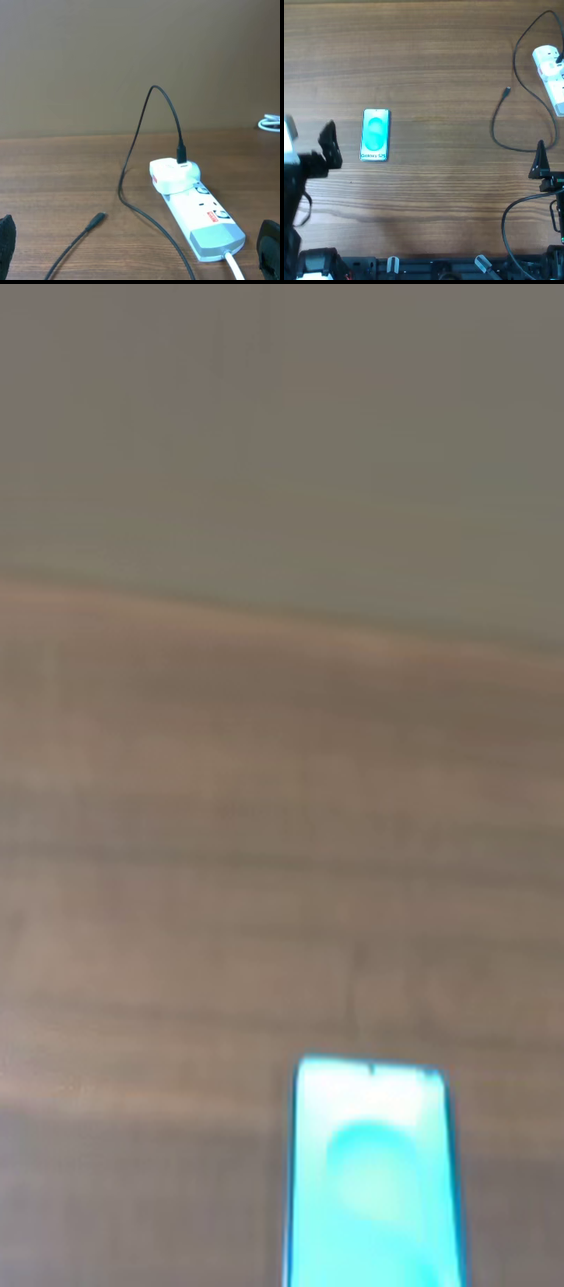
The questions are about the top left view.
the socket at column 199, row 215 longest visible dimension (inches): 6.1
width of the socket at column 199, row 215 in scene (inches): 2.6
